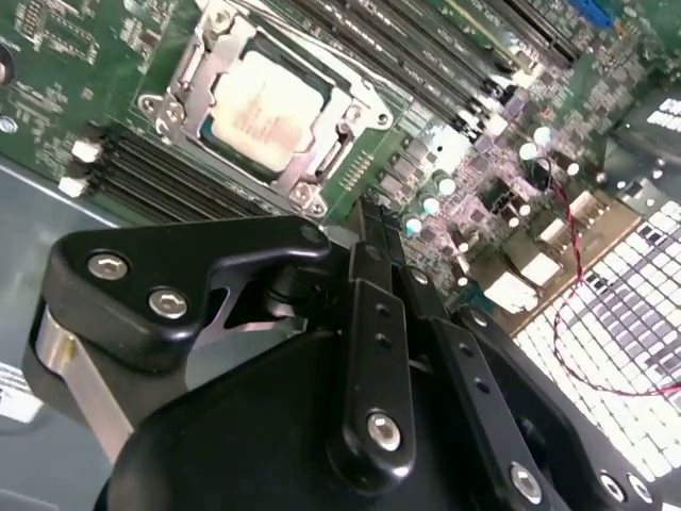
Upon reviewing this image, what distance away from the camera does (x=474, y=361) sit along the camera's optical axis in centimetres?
8.8

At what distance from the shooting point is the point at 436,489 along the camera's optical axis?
0.065 meters

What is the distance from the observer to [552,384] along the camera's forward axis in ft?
0.324

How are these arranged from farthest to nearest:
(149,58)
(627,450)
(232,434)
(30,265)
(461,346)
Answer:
(30,265), (149,58), (627,450), (461,346), (232,434)

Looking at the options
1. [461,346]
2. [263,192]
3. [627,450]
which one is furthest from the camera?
[263,192]

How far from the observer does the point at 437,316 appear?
107mm

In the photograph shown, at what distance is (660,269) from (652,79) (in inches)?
3.58

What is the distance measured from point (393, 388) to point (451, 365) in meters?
0.019

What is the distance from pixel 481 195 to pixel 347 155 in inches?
2.87

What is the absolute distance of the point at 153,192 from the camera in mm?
214

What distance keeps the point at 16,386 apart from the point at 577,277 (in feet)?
1.138

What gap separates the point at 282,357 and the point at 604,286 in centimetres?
17.1

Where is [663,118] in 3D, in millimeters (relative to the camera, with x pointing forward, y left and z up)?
(180, -140, 58)

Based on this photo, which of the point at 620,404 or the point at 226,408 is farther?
the point at 620,404

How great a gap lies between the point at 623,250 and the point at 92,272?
207 mm

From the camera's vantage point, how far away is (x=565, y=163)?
0.668ft

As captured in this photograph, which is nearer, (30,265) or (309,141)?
(309,141)

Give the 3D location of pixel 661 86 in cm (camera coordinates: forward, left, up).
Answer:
(19.0, -14.6, 7.6)

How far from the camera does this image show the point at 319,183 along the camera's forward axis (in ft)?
0.692

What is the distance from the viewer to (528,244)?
0.709 feet

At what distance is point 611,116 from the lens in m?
0.200

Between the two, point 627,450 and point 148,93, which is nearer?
point 627,450

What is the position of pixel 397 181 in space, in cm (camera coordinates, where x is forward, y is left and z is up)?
(20.8, -2.9, 3.5)
